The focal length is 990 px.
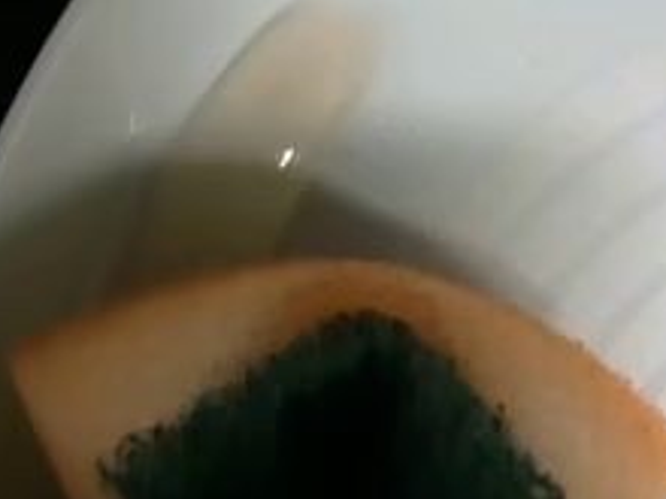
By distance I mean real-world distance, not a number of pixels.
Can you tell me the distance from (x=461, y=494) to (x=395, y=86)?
0.04m

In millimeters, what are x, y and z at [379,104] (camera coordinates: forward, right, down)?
(90, 4, -13)

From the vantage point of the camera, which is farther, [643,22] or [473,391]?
[643,22]

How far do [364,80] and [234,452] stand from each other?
0.122 ft

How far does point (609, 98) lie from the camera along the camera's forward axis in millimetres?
94

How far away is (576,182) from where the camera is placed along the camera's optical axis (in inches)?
3.71

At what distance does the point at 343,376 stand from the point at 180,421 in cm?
1.2

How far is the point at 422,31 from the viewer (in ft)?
0.29

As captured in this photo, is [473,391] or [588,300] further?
[588,300]

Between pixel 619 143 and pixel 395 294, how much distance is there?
3.6cm

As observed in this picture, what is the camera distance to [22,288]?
3.26 inches

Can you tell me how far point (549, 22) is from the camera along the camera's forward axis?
0.09 meters

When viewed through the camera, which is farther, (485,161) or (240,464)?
(485,161)

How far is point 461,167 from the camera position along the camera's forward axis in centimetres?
9.2

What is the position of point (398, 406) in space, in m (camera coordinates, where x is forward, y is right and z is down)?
(0.068, 0.005, 0.011)

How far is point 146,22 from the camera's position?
3.23 inches

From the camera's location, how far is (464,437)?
68 mm

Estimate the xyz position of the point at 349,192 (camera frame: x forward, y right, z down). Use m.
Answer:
(0.091, 0.002, -0.005)

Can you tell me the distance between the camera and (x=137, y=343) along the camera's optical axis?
0.240ft

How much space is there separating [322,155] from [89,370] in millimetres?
30
